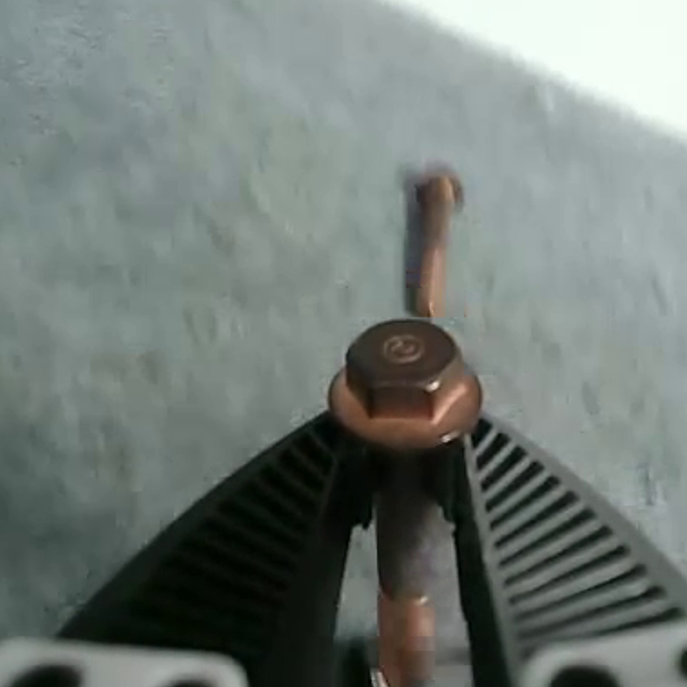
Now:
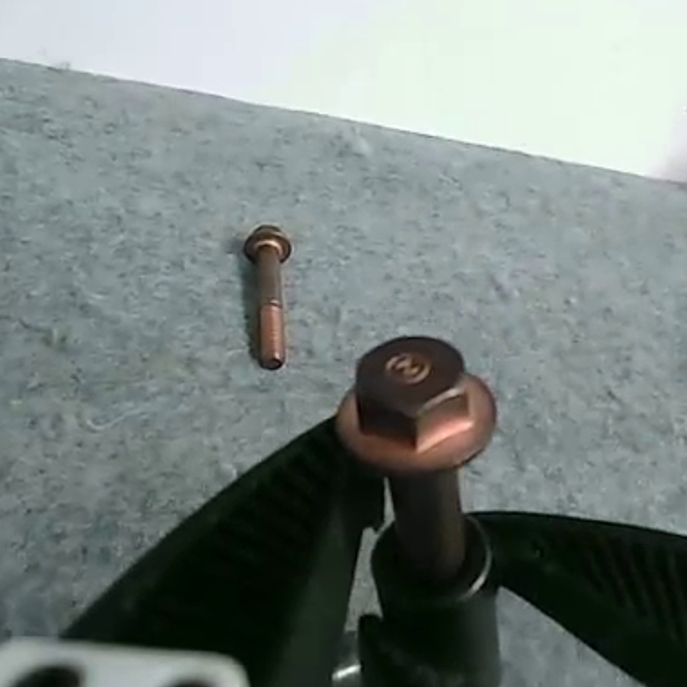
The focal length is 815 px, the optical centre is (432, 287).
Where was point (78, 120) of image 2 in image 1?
[281, 6]
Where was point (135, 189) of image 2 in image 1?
[322, 93]
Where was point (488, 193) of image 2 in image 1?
[667, 184]
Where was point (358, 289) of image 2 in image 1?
[519, 257]
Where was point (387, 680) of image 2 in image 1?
moved
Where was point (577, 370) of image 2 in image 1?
out of view
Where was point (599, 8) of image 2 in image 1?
out of view
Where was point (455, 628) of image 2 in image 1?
moved
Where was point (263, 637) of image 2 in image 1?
on the gripper
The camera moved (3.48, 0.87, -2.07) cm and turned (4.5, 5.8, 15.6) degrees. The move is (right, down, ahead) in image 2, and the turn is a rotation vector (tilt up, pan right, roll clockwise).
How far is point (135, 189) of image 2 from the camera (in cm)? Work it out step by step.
In image 1: (322, 93)
Lens distortion: small
Without the rotation = (322, 93) rotated by (-4.5, -5.8, -15.6) degrees = (199, 203)
Parallax in x = 199 − 135 = 64 px
Pixels from centre = 199 − 432 = -233 px
Depth = (focal length × move right − pixels from centre × move ahead) / parallax = (815 × 3.48 − (-233) × (-2.07)) / 64 = (2836.2 − 482.31) / 64 = 2353.89 / 64 = 36.8 cm
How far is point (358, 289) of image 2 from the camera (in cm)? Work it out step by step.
In image 1: (519, 257)
Lens distortion: small
Without the rotation = (519, 257) rotated by (-4.5, -5.8, -15.6) degrees = (435, 309)
Parallax in x = 435 − 358 = 77 px
Pixels from centre = 435 − 432 = 3 px
Depth = (focal length × move right − pixels from centre × move ahead) / parallax = (815 × 3.48 − 3 × (-2.07)) / 77 = (2836.2 − (-6.21)) / 77 = 2842.41 / 77 = 36.9 cm
